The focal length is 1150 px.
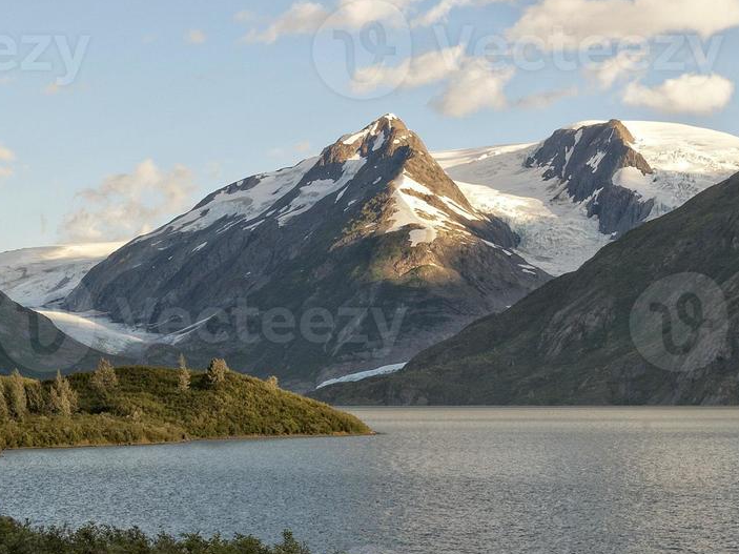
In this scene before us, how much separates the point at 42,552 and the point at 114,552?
362 cm

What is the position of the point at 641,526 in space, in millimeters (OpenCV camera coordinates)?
(18336, 16819, 77738)

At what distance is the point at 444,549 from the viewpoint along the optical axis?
67.7 metres

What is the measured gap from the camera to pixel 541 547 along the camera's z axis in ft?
221

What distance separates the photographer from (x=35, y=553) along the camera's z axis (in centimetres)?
3984

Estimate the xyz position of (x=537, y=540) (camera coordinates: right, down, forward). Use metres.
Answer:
(10.22, 16.07, 69.99)

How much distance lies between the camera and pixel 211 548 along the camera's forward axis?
134ft

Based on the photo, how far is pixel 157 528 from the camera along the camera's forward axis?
248ft

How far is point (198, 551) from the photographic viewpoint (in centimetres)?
4118

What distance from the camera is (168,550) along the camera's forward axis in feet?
132

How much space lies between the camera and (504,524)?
78526mm

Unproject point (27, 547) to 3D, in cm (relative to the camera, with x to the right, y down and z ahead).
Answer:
(-1236, 978, 4117)

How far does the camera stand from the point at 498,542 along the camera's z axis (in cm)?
6919
